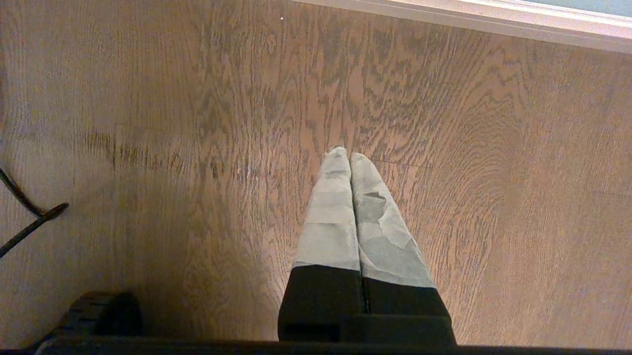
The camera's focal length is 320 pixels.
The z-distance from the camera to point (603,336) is 0.625 m.
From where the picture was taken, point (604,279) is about 0.600 m away.
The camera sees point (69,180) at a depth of 0.533 m.
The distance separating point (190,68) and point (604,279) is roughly 0.843 m.
